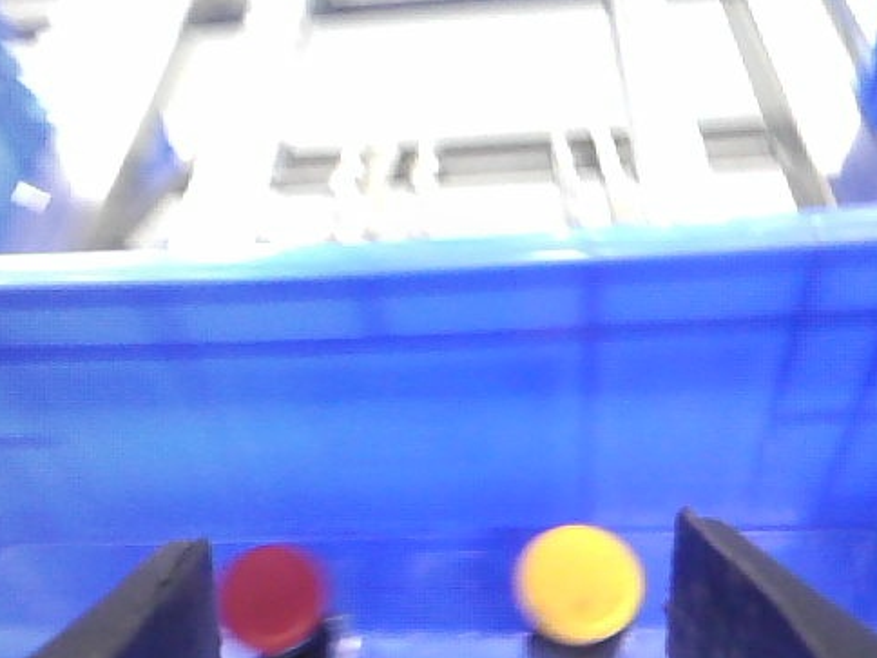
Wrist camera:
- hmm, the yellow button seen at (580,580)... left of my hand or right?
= right
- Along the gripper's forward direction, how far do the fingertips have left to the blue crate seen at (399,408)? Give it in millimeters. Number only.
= 196
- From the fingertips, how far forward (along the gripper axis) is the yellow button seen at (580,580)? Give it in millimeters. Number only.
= 146
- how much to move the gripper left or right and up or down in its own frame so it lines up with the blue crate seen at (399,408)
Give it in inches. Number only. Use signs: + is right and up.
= [-0.5, -2.4]
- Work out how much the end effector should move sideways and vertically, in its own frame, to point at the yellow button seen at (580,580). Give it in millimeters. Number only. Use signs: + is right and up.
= [46, -99]
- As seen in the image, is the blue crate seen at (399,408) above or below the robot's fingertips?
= above
